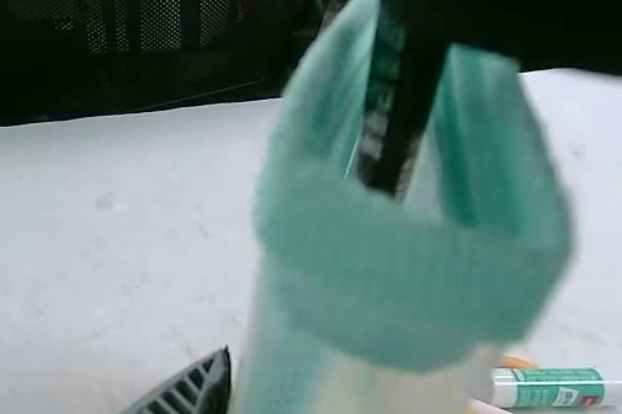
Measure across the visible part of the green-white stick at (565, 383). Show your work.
True size ~ 2.0 cm
Edges: (565, 369), (565, 408)
Size in pixels = 408 - 369 = 39 px
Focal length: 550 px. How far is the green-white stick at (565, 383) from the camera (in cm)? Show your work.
Distance from the camera = focal length * true size / size in pixels = 550 * 2.0 / 39 = 28.2 cm
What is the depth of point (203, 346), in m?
0.31
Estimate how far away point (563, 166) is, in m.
0.48
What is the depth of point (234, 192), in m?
0.42
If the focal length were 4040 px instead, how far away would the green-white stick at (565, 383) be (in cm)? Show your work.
Distance from the camera = focal length * true size / size in pixels = 4040 * 2.0 / 39 = 207.2 cm
